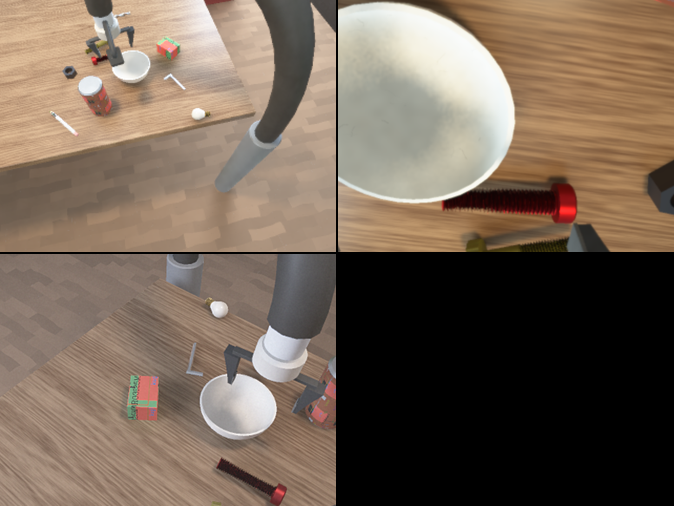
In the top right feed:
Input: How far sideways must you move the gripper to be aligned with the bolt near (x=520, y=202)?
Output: About 46 mm right.
